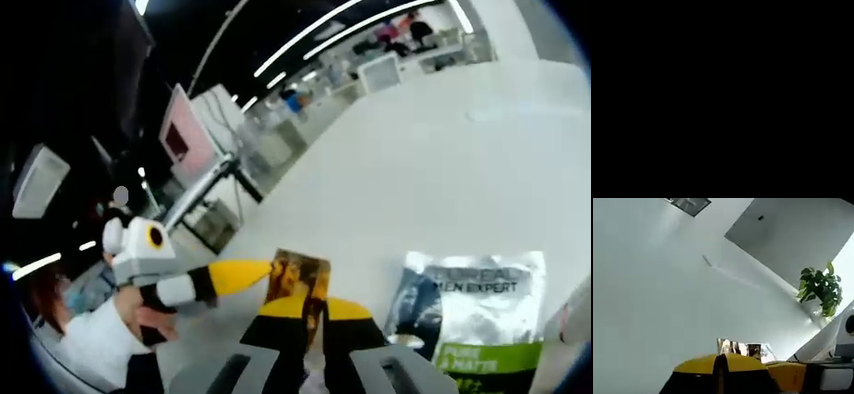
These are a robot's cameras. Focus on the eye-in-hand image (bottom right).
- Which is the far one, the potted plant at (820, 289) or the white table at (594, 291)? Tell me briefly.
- The potted plant, by depth.
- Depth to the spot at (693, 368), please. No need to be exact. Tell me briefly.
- 9 centimeters, roughly.
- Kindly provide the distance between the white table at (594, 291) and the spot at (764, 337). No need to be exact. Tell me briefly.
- Approximately 30 centimeters.
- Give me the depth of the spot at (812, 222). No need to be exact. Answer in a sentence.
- The depth is 255 centimeters.
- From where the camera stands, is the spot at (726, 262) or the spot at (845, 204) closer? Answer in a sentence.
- The spot at (726, 262) is in front.
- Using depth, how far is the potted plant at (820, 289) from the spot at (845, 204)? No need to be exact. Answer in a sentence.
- The distance is about 246 centimeters.
